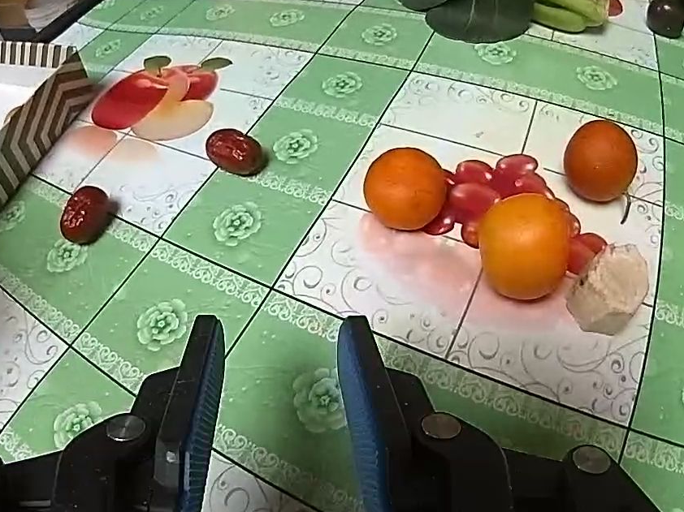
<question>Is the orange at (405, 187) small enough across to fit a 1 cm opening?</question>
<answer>no</answer>
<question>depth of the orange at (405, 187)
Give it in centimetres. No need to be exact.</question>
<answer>It's 17 cm away.</answer>
